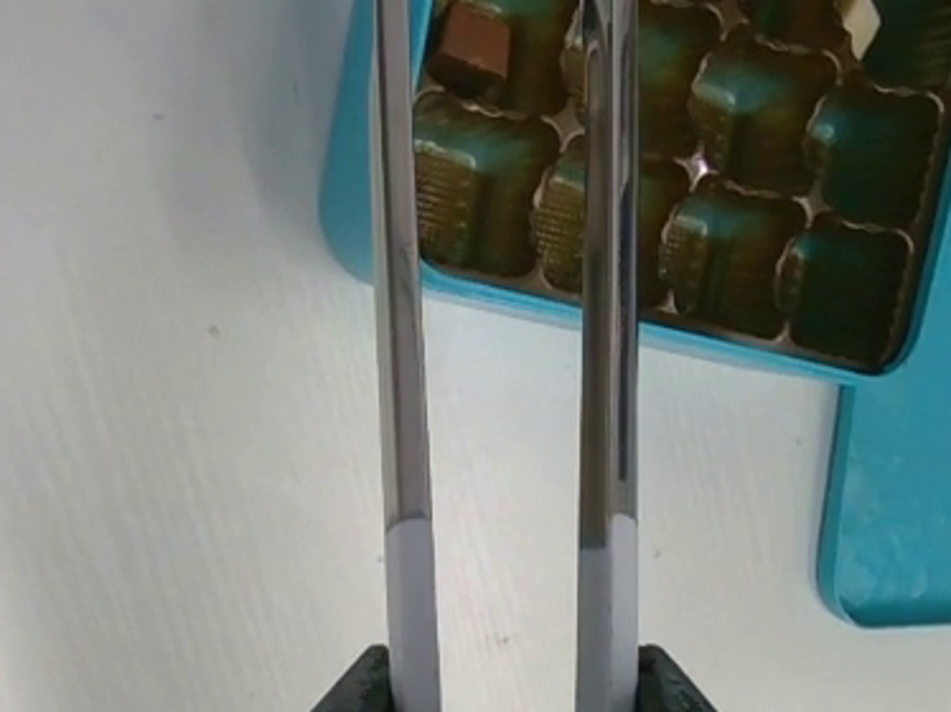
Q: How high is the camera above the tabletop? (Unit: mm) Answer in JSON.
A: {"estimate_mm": 322}
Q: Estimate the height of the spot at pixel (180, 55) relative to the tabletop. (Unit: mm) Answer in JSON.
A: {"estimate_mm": 0}
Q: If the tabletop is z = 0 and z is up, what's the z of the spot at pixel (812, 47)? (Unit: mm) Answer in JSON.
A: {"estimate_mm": 41}
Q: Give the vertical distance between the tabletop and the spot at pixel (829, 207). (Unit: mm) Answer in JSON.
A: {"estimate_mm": 46}
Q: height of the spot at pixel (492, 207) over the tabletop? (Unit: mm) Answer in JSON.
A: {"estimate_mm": 39}
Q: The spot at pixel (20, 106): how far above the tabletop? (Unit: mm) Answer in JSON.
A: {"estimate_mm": 0}
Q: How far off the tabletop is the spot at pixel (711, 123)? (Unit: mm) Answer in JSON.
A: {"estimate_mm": 40}
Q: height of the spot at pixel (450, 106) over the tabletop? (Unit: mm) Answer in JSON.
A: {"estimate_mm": 33}
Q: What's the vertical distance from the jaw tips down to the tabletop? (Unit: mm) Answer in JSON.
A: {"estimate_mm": 194}
